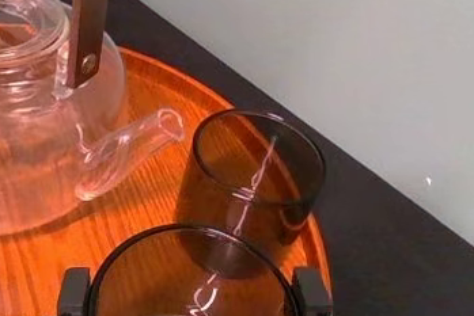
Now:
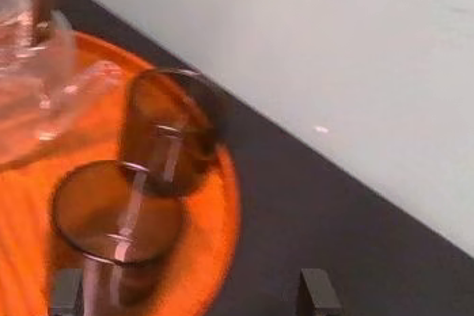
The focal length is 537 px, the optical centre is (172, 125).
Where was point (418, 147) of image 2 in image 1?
out of view
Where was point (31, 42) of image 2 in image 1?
[71, 81]
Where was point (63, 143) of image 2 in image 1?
[110, 200]
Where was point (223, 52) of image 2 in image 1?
[304, 77]
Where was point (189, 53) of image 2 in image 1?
[265, 76]
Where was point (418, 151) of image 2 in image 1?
out of view
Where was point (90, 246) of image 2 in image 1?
out of view
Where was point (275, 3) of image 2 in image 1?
[376, 22]
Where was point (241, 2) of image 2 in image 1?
[331, 18]
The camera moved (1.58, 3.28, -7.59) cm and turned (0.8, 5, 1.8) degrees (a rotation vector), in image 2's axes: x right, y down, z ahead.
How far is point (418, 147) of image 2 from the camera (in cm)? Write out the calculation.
In image 1: out of view, so can't triangulate
Depth by eye ≈ 37.8 cm
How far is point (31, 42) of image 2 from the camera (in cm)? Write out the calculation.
In image 1: (71, 81)
Lens distortion: small
Corrected for the turn = (71, 81) rotated by (-0.8, -5, -1.8) degrees = (20, 92)
Disparity in y = 92 - 42 = 50 px
Pixels from centre = 92 - 125 = -33 px
Depth = (focal length × move down - pixels from centre × move ahead) / disparity = (537 × 3.28 - (-33) × (-7.59)) / 50 = (1761.36 - 250.47) / 50 = 1510.89 / 50 = 30.2 cm
